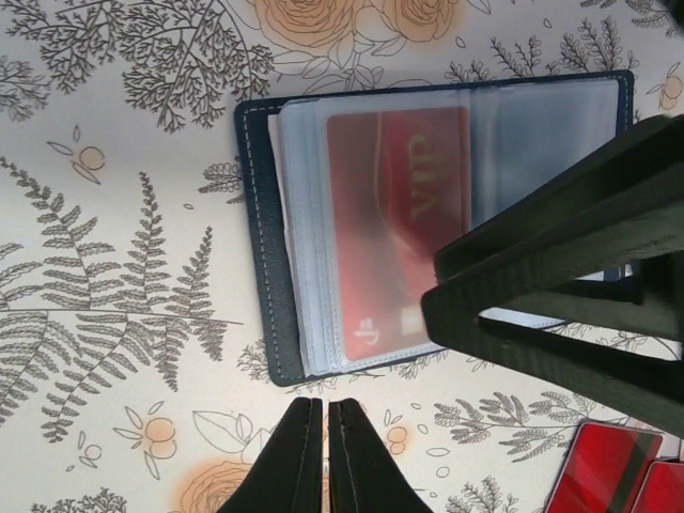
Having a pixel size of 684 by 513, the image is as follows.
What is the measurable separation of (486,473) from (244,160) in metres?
0.179

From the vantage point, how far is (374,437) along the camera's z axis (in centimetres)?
7.3

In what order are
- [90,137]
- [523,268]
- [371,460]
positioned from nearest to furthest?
[371,460] < [523,268] < [90,137]

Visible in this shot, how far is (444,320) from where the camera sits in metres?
0.129

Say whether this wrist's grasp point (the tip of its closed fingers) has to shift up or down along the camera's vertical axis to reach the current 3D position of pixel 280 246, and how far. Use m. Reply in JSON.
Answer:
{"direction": "up", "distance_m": 0.038}

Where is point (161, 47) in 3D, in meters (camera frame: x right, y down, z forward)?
(-0.057, -0.066, 0.143)

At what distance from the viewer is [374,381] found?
19.1 centimetres

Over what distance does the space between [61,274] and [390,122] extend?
0.396ft

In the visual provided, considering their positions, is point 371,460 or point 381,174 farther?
point 381,174

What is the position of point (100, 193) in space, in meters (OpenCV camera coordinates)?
(-0.079, -0.020, 0.147)

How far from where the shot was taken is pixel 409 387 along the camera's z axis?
19.6 cm

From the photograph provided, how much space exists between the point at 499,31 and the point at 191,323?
15.6 cm

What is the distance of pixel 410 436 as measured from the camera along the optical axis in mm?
201

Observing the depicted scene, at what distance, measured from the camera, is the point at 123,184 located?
148mm

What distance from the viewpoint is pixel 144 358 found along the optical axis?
0.531 feet

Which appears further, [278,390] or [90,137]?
[278,390]

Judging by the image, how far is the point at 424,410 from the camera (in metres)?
0.201

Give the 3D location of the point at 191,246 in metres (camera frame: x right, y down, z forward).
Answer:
(-0.052, -0.004, 0.158)

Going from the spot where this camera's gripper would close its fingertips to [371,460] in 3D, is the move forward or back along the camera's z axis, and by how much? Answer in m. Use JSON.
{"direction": "back", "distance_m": 0.030}

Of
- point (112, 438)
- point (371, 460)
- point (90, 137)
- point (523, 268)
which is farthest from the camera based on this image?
point (112, 438)

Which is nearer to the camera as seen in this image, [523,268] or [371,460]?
[371,460]

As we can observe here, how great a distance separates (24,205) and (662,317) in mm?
200

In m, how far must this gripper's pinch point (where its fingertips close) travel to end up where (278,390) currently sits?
0.089

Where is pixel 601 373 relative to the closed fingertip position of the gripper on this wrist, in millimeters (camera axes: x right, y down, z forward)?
(65, -6, 19)

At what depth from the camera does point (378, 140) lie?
15.5 cm

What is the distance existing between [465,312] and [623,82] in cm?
13.8

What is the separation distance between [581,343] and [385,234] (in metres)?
0.070
